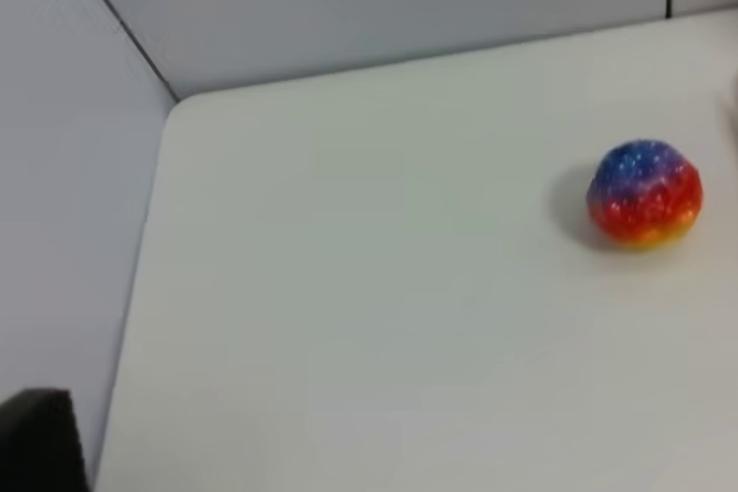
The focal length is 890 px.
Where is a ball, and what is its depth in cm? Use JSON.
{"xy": [645, 192], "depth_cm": 52.2}
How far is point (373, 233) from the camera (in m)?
0.617
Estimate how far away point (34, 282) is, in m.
0.537
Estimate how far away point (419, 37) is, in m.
0.673
